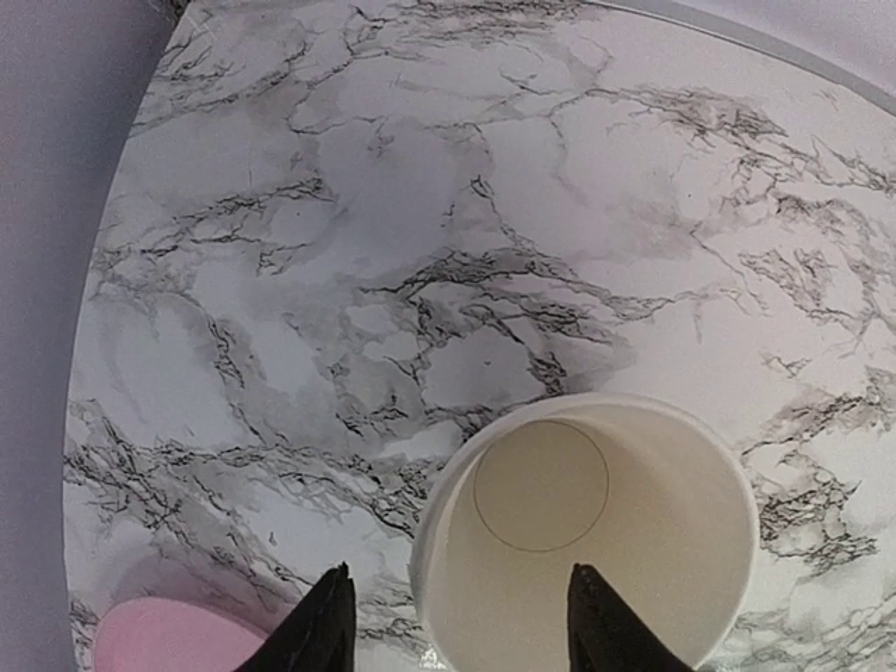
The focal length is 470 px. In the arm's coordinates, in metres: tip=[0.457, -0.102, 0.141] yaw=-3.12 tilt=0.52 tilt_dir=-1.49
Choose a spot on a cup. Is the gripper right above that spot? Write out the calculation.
Cup: pixel (623, 486)
Spot straight below the gripper: (470, 484)
Offset right in the picture ≈ 0.066 m
Offset up in the picture ≈ 0.000 m
Picture right, in the arm's axes = (cos(yaw), sin(yaw)) = (cos(-3.12), sin(-3.12)) = (-1.000, -0.022)
Picture up, in the arm's axes = (-sin(yaw), cos(yaw)) = (0.022, -1.000)
Move = offset right · picture right + offset up · picture up = 0.066 · (-1.000, -0.022) + 0.000 · (0.022, -1.000) = (-0.066, -0.001) m
Goal = tip + move = (0.457, -0.102) + (-0.066, -0.001) = (0.391, -0.103) m
Distance to move = √((-0.066)² + (-0.001)²) = 0.066 m
Lined up (within 0.02 m)? 0.066 ≥ 0.02, so no
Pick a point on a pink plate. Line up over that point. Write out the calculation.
Pink plate: pixel (150, 633)
Spot straight below the gripper: (470, 484)
Offset right in the picture ≈ -0.203 m
Offset up in the picture ≈ -0.116 m
Picture right, in the arm's axes = (cos(yaw), sin(yaw)) = (cos(-3.12), sin(-3.12)) = (-1.000, -0.022)
Picture up, in the arm's axes = (-sin(yaw), cos(yaw)) = (0.022, -1.000)
Move = offset right · picture right + offset up · picture up = -0.203 · (-1.000, -0.022) + (-0.116) · (0.022, -1.000) = (0.200, 0.120) m
Goal = tip + move = (0.457, -0.102) + (0.200, 0.120) = (0.657, 0.018) m
Distance to move = √(0.200² + 0.120²) = 0.233 m
Lined up before the move (within 0.02 m)? 0.233 ≥ 0.02, so no
